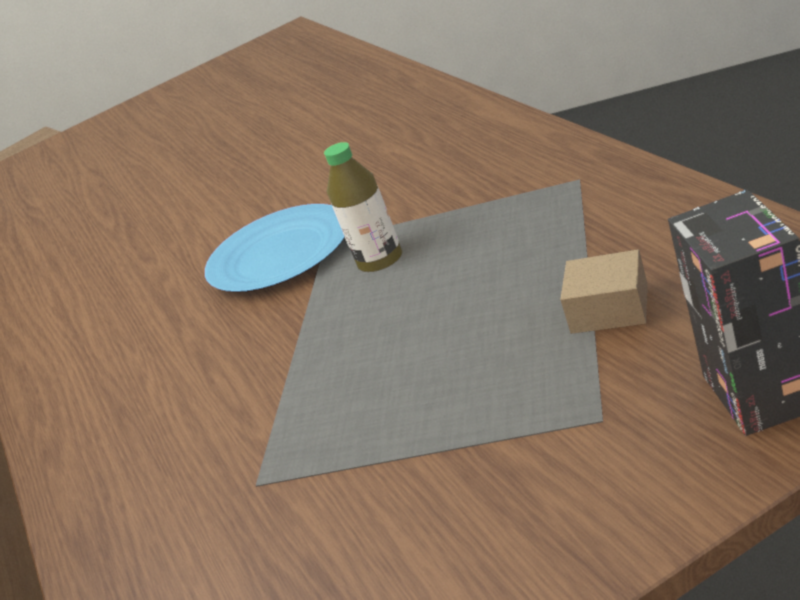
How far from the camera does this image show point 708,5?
348.0 centimetres

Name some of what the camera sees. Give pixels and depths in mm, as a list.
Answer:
- bottle (361, 211): 1251 mm

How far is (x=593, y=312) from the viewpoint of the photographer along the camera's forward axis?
1043 millimetres

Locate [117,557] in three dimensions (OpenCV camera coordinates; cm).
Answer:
(-26.3, 24.0, 100.9)

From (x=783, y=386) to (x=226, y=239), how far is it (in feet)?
2.713

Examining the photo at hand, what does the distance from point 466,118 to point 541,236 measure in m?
0.404

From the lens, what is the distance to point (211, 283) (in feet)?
4.500

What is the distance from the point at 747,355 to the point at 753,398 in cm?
4.3

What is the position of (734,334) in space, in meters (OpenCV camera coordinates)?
(0.255, 0.026, 0.824)

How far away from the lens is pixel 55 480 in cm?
115.0

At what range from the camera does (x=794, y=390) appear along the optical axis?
860 mm

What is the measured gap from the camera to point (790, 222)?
1103 millimetres

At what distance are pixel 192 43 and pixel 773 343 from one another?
3.176 metres

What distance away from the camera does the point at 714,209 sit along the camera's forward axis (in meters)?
0.856

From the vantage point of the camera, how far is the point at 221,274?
1.393 m

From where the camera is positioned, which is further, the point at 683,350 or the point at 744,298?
the point at 683,350

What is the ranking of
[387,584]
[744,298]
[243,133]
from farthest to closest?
[243,133]
[387,584]
[744,298]

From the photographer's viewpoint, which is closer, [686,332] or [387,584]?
[387,584]
